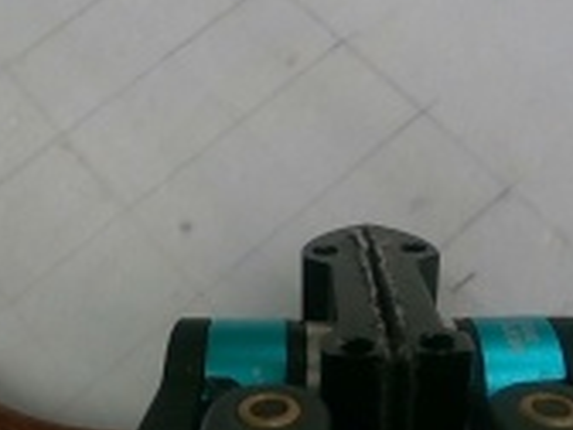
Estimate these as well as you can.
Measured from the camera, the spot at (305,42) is 0.133 m away.
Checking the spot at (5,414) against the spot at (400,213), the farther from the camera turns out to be the spot at (400,213).
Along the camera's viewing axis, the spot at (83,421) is 0.106 m out.
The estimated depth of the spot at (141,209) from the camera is 0.122 m.
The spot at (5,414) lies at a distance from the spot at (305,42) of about 0.079 m.
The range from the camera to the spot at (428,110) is 0.125 m.
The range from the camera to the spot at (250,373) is 0.075 m.
